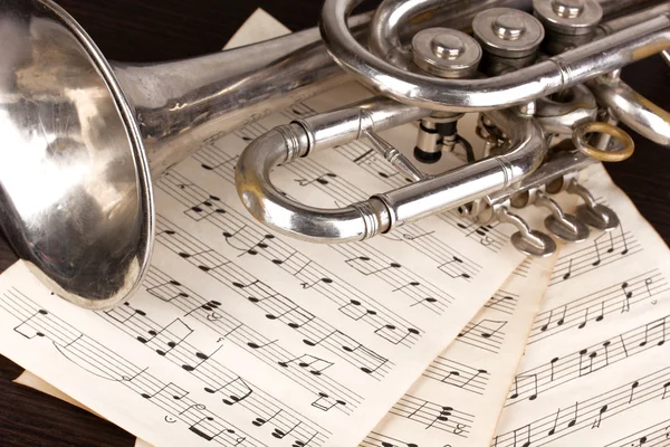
what is distance of the curved trumpet tubing located at (379, 203) to the camera
Use m. 0.535m
I'm checking: pixel (419, 96) further than 0.2m from the camera? Reply YES or NO. YES
What's the distance between the brass trim ring located at (601, 152) and the curved trumpet tubing located at (379, 203)? Use m. 0.096m
Tell me the distance between the camera and the brass trim ring. Use m. 0.562m
is the camera less than 1m away from pixel (143, 93)
Reply YES or NO. YES
How far is pixel (556, 27) from me, looking through this camera? Use m. 0.581m
